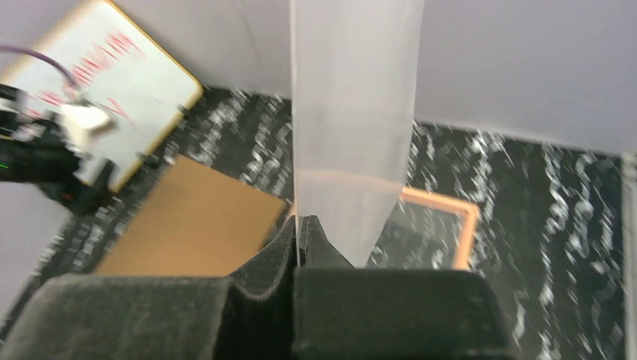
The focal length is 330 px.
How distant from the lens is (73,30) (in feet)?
2.165

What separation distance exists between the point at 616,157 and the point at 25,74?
114.5 centimetres

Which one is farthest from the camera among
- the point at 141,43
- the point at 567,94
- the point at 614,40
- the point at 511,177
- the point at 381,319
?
the point at 141,43

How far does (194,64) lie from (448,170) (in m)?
0.649

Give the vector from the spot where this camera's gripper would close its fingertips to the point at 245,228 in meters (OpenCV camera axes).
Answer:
(-0.143, 0.075, 0.518)

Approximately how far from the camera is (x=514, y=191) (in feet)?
2.005

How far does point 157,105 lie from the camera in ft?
2.522

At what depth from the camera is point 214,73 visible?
2.661 ft

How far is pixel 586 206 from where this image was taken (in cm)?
58.0

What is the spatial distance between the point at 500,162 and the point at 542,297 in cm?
25.4

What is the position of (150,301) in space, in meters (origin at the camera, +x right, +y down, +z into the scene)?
(-0.016, 0.011, 0.031)

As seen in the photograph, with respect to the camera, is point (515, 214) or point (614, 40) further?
point (515, 214)

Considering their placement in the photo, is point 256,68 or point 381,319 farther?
point 256,68

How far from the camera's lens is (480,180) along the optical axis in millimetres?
631

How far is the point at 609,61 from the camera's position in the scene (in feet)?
1.540

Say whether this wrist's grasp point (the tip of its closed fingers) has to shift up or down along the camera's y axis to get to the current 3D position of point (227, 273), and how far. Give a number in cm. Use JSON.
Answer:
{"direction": "down", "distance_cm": 15.8}

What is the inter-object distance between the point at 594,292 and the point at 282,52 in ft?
2.321

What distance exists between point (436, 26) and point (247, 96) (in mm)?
478

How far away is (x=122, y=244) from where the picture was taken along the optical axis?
69.9 centimetres

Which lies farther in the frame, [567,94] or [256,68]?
[256,68]

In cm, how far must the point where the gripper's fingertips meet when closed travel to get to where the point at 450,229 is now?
52.1

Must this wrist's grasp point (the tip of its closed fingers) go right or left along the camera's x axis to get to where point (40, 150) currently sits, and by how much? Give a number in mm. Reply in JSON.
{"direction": "left", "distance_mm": 372}

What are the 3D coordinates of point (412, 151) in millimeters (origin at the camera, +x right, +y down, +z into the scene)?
(194, -66, 680)

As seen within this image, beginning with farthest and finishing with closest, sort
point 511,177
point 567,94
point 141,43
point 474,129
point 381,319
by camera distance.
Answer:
point 141,43 > point 474,129 > point 511,177 > point 567,94 > point 381,319

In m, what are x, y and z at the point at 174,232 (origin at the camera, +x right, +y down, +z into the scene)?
(-0.307, 0.104, 0.691)

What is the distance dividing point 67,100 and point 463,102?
807mm

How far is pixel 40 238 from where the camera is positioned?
0.734 meters
